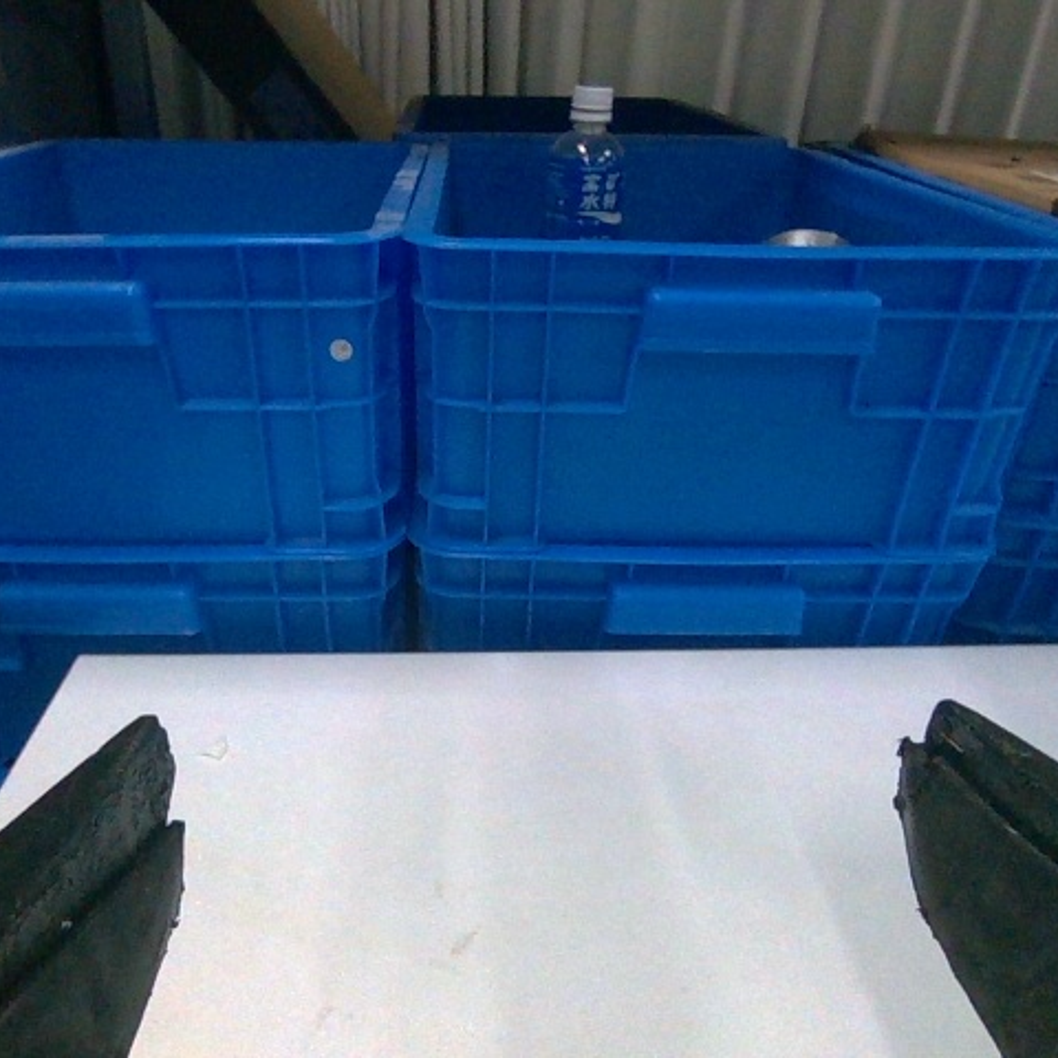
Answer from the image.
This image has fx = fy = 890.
depth reading for the blue crate near (x=686, y=384) ... 17 in
the blue box near (x=589, y=596) major axis length ... 12 in
